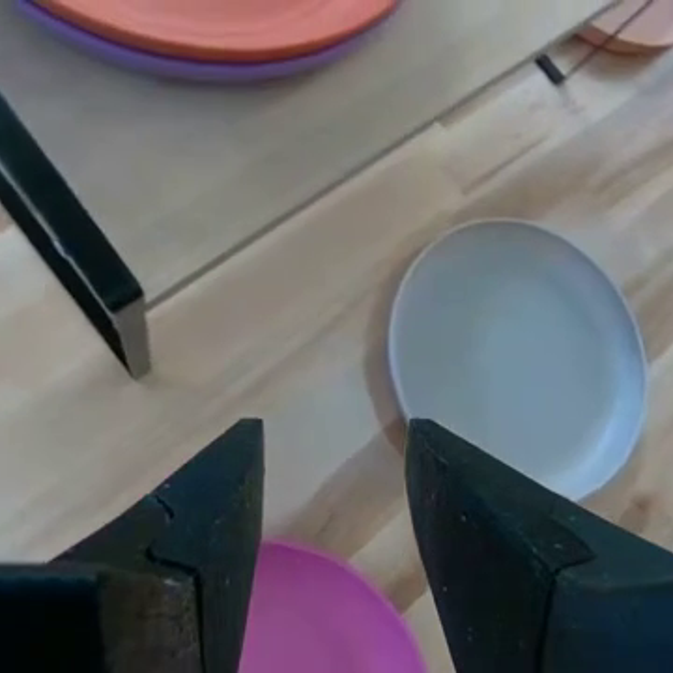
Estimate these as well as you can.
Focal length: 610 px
To centre the purple plate near 199,71 in the photo, should the camera be panned left or right?

left

Cropping away the half of the image with the part of the purple plate near 199,71, which half would be kept, left or right?

right

